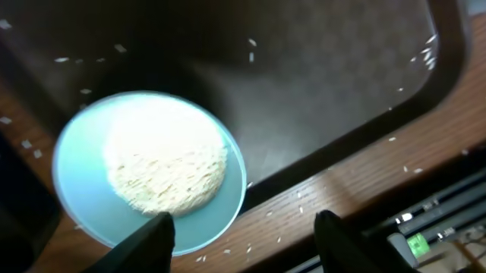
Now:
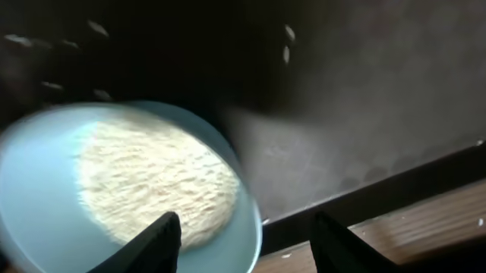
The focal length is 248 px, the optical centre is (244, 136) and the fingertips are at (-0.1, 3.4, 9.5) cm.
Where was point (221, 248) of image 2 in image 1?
[216, 206]
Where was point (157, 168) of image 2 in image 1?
[164, 147]
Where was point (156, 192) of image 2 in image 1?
[166, 166]
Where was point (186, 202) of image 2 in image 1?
[188, 171]
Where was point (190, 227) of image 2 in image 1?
[193, 191]
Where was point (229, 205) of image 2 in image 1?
[221, 171]
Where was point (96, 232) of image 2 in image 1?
[122, 203]
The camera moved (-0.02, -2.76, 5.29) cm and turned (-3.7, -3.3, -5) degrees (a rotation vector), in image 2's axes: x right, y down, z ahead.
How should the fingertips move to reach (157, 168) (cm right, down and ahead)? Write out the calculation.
In image 1: (164, 147)
Lens distortion: small
Corrected for the turn = (164, 147) rotated by (3.7, 3.3, 5) degrees = (180, 125)
Shift in y = 125 - 168 = -43 px
Pixels from centre = 125 - 136 = -11 px
Depth = (focal length * move down - pixels from centre * move ahead) / shift = (248 * (-2.76) - (-11) * 5.29) / (-43) = (-684.48 - (-58.19)) / (-43) = -626.29 / (-43) = 14.6 cm
Right of the camera = (x - centre x) * depth / focal length = (157 - 244) * 14.6 / 248 = -5.1 cm
Down from the camera = (y - centre y) * depth / focal length = (168 - 136) * 14.6 / 248 = 1.9 cm
Offset = (right, down, depth) - fingertips = (-5.1, 1.9, 14.6) - (-0.1, 3.4, 9.5) = (-5.0, -1.5, 5.1) cm
Between the fingers? no
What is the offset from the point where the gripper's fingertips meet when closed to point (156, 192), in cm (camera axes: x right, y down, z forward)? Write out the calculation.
In image 1: (166, 166)
Lens distortion: small
Corrected for the turn = (166, 166) rotated by (3.7, 3.3, 5) degrees = (180, 143)
Shift in y = 143 - 192 = -49 px
Pixels from centre = 143 - 136 = 7 px
Depth = (focal length * move down - pixels from centre * move ahead) / shift = (248 * (-2.76) - 7 * 5.29) / (-49) = (-684.48 - 37.03) / (-49) = -721.51 / (-49) = 14.7 cm
Right of the camera = (x - centre x) * depth / focal length = (156 - 244) * 14.7 / 248 = -5.2 cm
Down from the camera = (y - centre y) * depth / focal length = (192 - 136) * 14.7 / 248 = 3.3 cm
Offset = (right, down, depth) - fingertips = (-5.2, 3.3, 14.7) - (-0.1, 3.4, 9.5) = (-5.1, -0.1, 5.2) cm
Between the fingers? no
